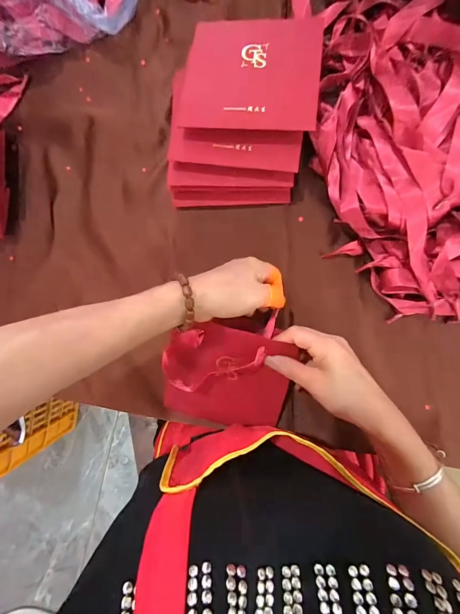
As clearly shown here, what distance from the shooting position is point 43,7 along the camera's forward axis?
361 mm

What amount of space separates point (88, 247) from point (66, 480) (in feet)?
3.286

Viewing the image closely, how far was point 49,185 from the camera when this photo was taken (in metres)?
0.387

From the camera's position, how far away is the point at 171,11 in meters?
0.371

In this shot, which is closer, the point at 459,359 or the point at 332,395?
the point at 332,395

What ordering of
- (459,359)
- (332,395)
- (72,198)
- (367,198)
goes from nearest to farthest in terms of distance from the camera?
(332,395)
(367,198)
(459,359)
(72,198)

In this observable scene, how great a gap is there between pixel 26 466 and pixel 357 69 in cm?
129.1

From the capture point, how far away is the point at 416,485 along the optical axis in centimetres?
26.4

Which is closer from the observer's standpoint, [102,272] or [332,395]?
[332,395]

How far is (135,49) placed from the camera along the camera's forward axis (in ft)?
1.238

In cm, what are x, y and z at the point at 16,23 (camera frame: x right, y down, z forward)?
(-25.2, -33.5, 35.5)

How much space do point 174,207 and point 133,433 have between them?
50.2 cm

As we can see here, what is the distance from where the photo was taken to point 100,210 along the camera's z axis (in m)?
0.384

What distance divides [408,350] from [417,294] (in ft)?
0.237

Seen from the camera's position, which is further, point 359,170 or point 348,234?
point 348,234

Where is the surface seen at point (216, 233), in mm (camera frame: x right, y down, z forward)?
(-15, -84, 345)

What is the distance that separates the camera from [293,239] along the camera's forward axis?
0.361m

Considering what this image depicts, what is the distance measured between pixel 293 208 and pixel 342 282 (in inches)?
4.15

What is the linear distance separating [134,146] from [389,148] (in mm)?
292

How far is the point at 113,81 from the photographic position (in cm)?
38.1

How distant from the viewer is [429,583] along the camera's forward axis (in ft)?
0.500

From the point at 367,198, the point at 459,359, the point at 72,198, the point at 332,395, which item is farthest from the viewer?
the point at 72,198

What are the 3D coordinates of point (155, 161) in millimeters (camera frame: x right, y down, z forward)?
(-93, -182, 376)
